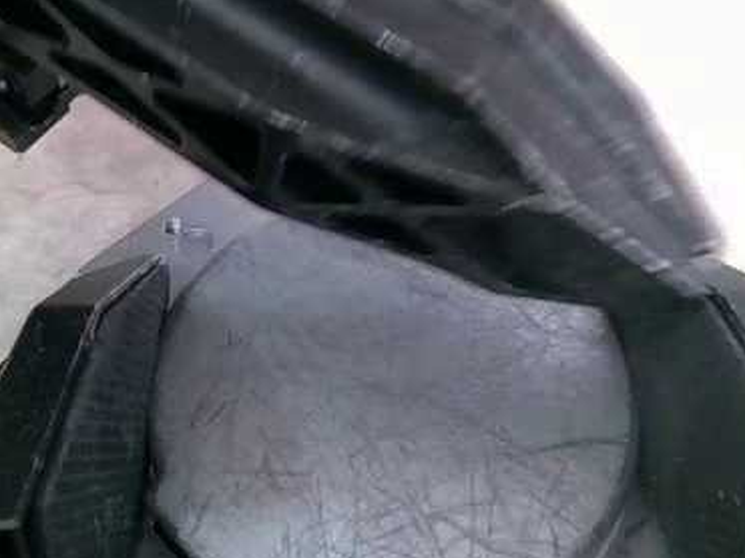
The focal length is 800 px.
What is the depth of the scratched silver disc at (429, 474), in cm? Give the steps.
Physical size ≈ 5.2 cm
Endpoints: (156, 395), (611, 527)
Size in pixels = √((611 − 156)² + (527 − 395)²) = 474 px
Distance = focal length × physical size / size in pixels = 800 × 5.2 / 474 = 8.8 cm
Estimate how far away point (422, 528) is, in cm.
8.2
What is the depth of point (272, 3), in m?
0.068
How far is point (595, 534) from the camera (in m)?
0.081
